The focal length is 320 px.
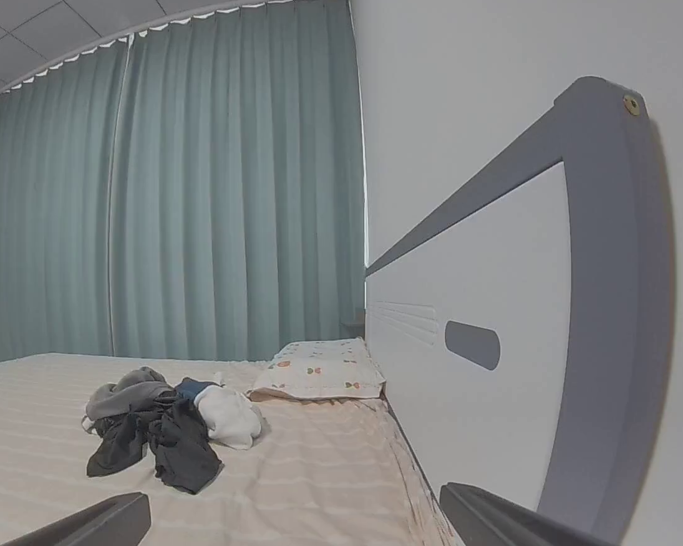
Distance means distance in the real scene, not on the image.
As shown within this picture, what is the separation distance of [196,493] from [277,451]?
0.210m

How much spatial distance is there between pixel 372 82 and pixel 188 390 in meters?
1.381

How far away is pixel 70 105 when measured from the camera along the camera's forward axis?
196.1 centimetres

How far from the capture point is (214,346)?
1.867 m

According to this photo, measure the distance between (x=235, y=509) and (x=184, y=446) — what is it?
0.675 ft

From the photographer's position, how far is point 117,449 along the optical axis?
1.614ft

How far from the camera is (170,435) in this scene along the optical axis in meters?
0.541

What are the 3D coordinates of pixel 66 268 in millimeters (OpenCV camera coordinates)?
(-2000, -112, 1876)

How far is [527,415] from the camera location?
0.754 ft

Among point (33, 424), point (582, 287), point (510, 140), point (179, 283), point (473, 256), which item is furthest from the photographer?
point (179, 283)

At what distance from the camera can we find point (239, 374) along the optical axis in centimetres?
124.2

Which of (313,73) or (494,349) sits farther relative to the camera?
(313,73)

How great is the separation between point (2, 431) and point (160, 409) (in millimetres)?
457

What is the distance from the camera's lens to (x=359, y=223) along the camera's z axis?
1.965 m

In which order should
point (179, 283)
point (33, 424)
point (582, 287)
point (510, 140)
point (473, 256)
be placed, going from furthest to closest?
point (179, 283) > point (33, 424) > point (473, 256) > point (510, 140) > point (582, 287)

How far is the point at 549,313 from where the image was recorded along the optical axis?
21.9 centimetres

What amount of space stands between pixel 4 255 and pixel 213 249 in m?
2.024

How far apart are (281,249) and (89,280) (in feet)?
4.643

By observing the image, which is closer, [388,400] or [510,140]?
[510,140]

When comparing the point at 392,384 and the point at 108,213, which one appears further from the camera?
the point at 108,213

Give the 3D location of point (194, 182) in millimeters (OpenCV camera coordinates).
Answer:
(-913, -608, 1936)

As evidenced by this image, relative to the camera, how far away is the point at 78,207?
1908 millimetres

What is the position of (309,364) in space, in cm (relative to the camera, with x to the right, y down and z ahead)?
(-10.0, 29.3, 100.5)
